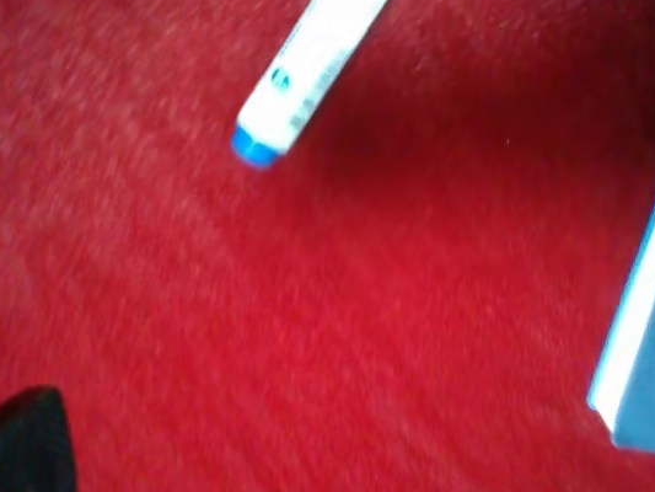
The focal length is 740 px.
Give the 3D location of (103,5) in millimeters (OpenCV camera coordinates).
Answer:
(-58, -63, 199)

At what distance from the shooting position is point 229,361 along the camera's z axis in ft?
0.763

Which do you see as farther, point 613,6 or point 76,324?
point 76,324

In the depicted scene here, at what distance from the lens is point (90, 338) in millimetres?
229

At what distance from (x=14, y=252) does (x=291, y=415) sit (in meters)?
0.097

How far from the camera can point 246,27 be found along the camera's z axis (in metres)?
0.202

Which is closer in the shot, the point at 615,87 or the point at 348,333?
the point at 615,87

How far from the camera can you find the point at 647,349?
0.217 metres

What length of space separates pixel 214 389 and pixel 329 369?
0.037 metres

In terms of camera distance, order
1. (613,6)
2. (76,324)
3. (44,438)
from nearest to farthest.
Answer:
(44,438) < (613,6) < (76,324)

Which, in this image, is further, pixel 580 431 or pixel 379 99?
pixel 580 431

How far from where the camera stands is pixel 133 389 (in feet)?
0.769

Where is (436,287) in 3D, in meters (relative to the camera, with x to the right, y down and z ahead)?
(0.034, 0.013, 0.227)

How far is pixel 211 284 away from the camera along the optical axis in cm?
22.4

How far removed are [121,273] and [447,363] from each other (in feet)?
0.341

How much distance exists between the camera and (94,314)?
22.6cm

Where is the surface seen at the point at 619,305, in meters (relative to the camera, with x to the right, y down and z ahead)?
(0.091, 0.019, 0.231)

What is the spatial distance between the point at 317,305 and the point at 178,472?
0.241ft

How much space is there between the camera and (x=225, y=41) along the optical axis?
203 mm

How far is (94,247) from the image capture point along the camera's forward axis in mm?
220

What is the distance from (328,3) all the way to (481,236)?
8.0 centimetres

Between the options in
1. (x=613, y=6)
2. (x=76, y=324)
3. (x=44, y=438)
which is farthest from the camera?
(x=76, y=324)

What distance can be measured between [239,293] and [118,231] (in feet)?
0.128
